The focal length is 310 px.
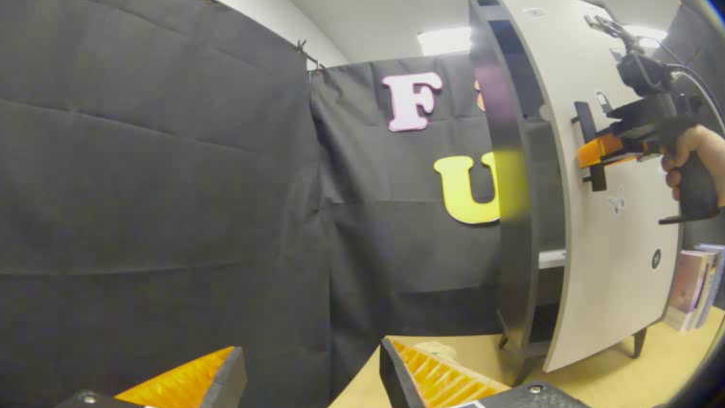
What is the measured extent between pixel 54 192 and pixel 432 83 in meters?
1.608

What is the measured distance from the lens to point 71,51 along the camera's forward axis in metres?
0.387

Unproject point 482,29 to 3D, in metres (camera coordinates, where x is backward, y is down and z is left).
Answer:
(-0.589, -0.462, -0.314)

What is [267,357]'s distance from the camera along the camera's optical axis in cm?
95.5

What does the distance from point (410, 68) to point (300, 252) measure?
3.944ft

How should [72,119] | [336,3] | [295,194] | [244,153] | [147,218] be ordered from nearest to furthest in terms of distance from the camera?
[72,119] → [147,218] → [244,153] → [295,194] → [336,3]

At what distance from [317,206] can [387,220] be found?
1.072 feet

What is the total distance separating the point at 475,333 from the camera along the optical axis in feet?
3.959

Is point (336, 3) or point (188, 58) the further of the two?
point (336, 3)

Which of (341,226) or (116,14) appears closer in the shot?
(116,14)

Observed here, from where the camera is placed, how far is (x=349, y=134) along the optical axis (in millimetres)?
1443

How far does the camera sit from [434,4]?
244.8 centimetres

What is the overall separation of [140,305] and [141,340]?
11.2 centimetres

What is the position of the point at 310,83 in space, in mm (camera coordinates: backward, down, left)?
(-1517, -735, 259)

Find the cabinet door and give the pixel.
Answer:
(600, 222)

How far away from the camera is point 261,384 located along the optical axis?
89.9 centimetres

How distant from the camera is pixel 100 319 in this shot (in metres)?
0.462

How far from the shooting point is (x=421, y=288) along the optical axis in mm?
1285
